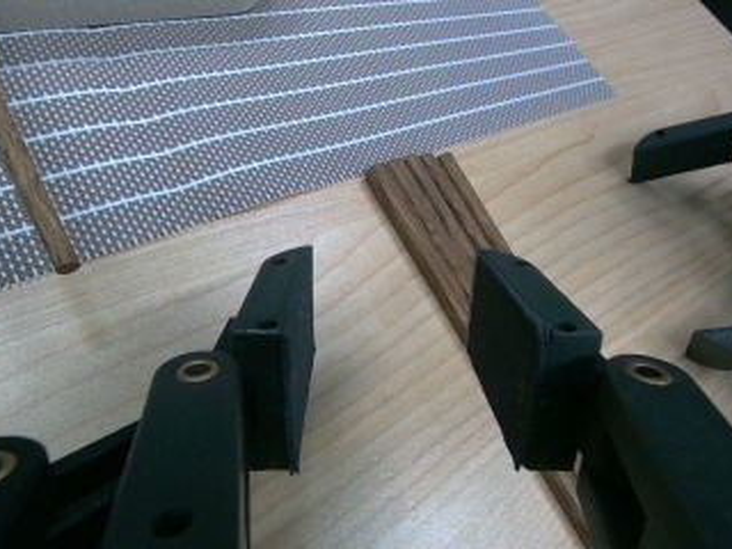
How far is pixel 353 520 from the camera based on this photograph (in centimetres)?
11.7

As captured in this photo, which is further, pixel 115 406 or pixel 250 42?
pixel 250 42

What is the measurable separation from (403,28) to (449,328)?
0.446 feet

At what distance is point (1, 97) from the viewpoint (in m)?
0.103

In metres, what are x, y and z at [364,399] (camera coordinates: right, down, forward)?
(0.000, 0.033, 0.131)

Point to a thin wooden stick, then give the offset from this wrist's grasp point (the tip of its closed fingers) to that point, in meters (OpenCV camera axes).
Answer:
[5,131], offset (-0.081, -0.038, -0.013)

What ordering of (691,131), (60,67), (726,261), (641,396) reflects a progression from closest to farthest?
(641,396), (60,67), (691,131), (726,261)

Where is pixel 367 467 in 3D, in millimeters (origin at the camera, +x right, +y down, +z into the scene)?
(0, 48, 124)

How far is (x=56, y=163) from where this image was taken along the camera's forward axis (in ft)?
0.415

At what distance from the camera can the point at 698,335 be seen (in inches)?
6.62

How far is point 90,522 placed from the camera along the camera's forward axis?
58 millimetres

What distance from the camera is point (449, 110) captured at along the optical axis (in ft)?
0.651

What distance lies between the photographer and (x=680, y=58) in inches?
11.92

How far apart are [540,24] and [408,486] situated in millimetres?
240

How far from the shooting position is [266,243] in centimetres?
14.1

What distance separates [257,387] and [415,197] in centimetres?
10.3

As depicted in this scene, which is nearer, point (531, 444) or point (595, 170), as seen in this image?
point (531, 444)

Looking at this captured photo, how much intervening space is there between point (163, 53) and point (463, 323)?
127 millimetres
